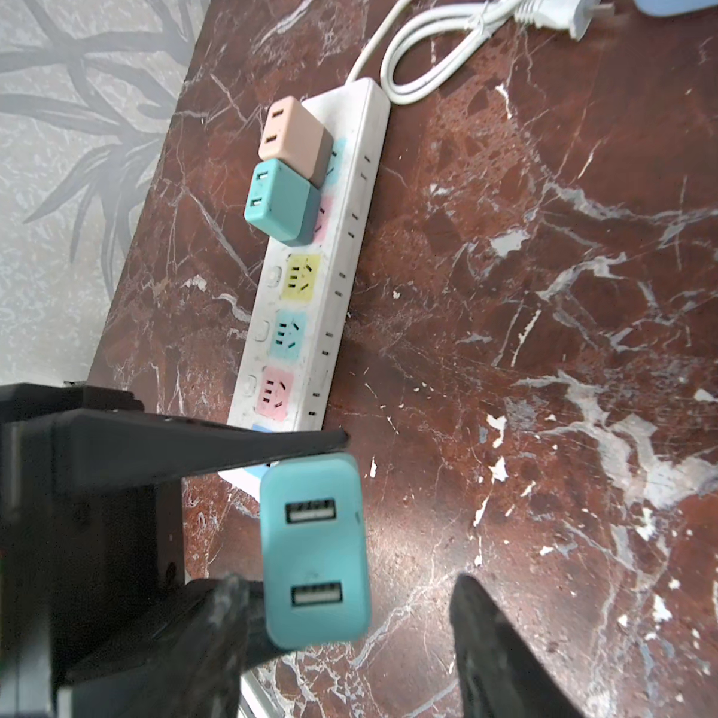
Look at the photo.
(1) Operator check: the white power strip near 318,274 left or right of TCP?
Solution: Left.
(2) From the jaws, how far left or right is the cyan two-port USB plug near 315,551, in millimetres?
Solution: 6 mm left.
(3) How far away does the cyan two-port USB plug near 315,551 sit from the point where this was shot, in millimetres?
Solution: 100 mm.
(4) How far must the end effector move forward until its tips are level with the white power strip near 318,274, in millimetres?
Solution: 230 mm.
